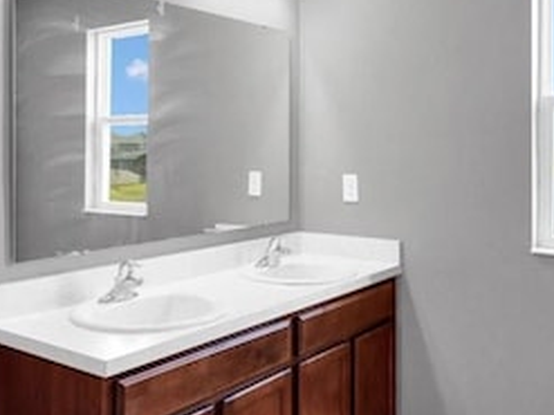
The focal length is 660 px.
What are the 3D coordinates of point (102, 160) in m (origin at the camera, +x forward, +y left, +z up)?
(2.28, 0.59, 0.17)

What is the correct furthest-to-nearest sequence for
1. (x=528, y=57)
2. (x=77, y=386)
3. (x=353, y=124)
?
1. (x=353, y=124)
2. (x=528, y=57)
3. (x=77, y=386)

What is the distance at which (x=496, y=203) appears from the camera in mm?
2644

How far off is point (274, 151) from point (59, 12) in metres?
1.22

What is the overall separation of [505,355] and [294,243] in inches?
42.0

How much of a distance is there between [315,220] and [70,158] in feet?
4.40

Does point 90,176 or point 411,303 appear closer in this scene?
point 90,176

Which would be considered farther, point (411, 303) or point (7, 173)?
point (411, 303)

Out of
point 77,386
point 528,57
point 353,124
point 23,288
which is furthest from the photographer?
point 353,124

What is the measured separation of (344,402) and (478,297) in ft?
2.29

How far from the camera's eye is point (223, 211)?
2786 millimetres

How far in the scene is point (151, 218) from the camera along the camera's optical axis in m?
2.46

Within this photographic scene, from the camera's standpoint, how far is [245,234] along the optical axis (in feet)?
9.58

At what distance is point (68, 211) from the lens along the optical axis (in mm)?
2187

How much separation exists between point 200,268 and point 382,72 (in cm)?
117

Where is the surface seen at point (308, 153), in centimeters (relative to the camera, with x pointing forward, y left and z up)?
(318, -16, 27)

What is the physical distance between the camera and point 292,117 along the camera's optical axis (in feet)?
10.4

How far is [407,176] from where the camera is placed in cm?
288

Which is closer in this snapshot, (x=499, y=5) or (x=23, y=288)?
(x=23, y=288)

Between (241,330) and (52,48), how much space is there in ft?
3.54

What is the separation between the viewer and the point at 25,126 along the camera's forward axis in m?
2.06

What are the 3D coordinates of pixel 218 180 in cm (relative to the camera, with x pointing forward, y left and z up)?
(276, 24, 12)

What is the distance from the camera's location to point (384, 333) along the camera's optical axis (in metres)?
2.88
